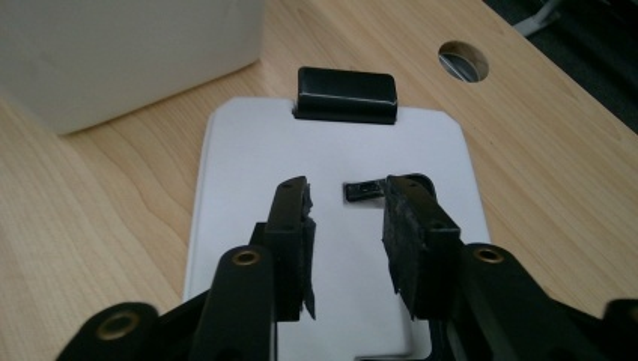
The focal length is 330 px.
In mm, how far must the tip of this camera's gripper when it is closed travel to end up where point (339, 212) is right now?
80

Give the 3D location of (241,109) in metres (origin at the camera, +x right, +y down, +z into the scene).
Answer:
(-0.049, -0.047, 0.210)

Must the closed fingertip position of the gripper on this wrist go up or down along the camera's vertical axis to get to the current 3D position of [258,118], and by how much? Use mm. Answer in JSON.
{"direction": "up", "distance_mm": 49}

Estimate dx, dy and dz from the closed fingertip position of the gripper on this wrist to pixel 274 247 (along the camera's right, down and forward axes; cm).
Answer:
(-1.9, 0.7, -3.7)

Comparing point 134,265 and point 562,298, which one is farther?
point 562,298

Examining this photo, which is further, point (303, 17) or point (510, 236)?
point (303, 17)

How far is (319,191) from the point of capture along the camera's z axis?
19.5 centimetres

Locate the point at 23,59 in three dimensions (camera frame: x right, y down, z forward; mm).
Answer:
(-139, -58, 154)

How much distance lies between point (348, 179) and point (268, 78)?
0.113 m

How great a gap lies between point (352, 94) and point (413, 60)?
110mm

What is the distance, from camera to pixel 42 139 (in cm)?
20.8

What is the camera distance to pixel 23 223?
0.187 meters

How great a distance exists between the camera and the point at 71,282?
0.587 feet

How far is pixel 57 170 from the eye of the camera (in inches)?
7.94

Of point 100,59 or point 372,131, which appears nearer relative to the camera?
point 100,59

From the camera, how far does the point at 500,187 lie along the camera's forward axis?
24.8 cm

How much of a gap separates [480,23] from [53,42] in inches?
13.69

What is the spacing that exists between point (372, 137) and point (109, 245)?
0.174 meters

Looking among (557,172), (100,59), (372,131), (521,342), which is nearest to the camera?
(521,342)

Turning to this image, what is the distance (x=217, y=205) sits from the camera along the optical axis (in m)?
0.183

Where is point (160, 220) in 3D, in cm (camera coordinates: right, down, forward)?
(-9.7, 2.4, 20.0)

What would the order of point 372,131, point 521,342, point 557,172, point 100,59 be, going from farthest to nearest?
point 557,172 > point 372,131 > point 100,59 > point 521,342

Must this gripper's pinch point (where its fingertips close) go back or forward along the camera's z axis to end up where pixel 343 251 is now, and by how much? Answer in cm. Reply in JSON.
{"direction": "forward", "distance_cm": 7.0}

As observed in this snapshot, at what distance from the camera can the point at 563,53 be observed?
128.3 centimetres

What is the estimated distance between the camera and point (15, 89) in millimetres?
164

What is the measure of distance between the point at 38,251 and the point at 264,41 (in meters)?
0.212
